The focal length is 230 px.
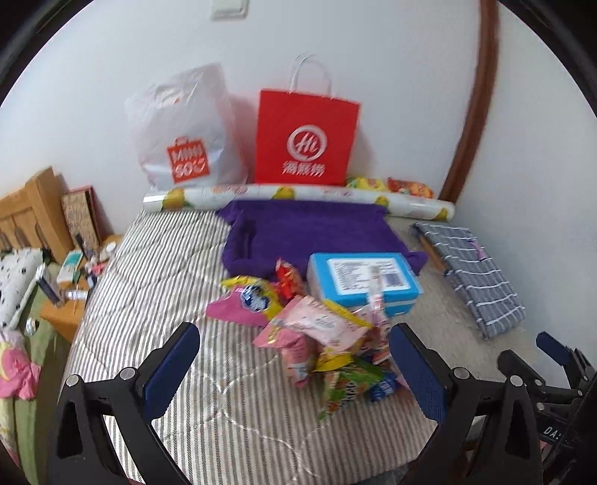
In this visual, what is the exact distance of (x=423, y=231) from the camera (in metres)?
0.491

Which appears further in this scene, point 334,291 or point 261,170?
point 261,170

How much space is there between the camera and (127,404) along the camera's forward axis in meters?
0.047

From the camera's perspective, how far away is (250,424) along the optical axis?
0.642 ft

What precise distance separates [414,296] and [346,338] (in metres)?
0.155

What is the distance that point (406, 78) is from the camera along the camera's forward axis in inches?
17.42

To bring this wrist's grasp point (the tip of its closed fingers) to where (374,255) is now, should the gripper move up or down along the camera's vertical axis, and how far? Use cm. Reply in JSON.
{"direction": "up", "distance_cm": 4.1}

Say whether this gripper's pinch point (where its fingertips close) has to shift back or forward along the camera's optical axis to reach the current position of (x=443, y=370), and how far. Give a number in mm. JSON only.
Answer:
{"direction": "back", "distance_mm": 66}

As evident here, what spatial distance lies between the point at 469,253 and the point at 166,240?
0.710m

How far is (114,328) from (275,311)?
242 mm

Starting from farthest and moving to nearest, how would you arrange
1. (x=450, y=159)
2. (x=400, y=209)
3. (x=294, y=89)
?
(x=450, y=159) > (x=400, y=209) > (x=294, y=89)

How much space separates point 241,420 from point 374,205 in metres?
0.516

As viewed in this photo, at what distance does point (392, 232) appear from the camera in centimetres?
46.1

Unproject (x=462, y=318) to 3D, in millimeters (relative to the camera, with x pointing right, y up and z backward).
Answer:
(317, -110, -335)

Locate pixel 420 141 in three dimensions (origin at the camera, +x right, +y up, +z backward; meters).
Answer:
(0.412, 0.385, -0.592)

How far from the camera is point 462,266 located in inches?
15.98

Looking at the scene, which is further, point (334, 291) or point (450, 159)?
point (450, 159)

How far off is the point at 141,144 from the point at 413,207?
705mm

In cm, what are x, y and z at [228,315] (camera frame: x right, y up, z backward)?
(-7.5, -6.4, -24.9)

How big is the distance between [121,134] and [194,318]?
0.584 m

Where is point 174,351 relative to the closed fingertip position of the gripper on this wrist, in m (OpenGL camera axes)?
(-0.049, -0.003, 0.051)

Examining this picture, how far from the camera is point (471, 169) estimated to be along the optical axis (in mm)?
593

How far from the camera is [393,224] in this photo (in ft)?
1.827

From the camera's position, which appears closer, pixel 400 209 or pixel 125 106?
pixel 125 106

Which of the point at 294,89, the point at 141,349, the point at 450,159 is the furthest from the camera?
the point at 450,159

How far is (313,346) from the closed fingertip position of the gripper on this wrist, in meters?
0.119

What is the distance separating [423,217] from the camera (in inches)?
23.22
